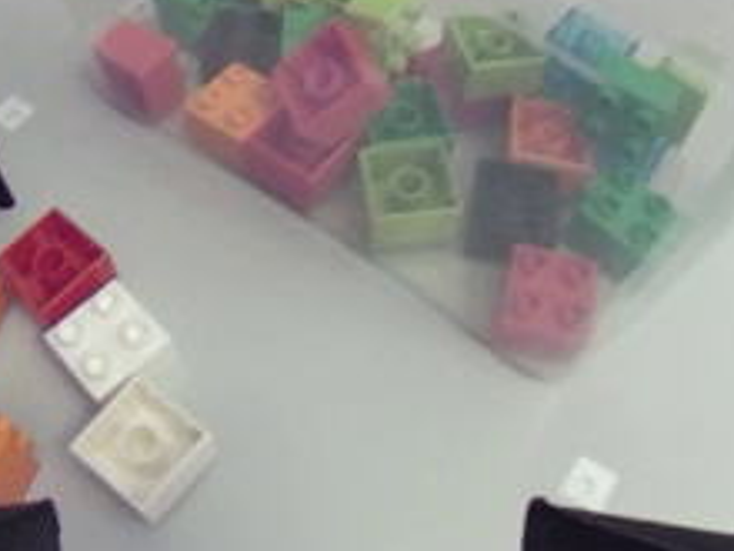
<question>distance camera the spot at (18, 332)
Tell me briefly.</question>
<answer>Somewhere near 25.5 centimeters.</answer>
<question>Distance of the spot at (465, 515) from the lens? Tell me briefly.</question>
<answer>Depth: 23.2 centimeters.</answer>
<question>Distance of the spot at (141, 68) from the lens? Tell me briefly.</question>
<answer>Approximately 26.5 centimeters.</answer>
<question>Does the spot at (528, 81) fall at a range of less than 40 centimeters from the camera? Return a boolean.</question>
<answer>true</answer>
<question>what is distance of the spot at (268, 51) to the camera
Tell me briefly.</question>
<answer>Looks like 20.6 centimeters.</answer>
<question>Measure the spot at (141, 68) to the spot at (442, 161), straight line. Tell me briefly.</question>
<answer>Around 13.2 centimeters, point to point.</answer>
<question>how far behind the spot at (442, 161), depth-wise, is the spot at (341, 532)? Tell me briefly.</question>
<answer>3.2 centimeters, approximately.</answer>
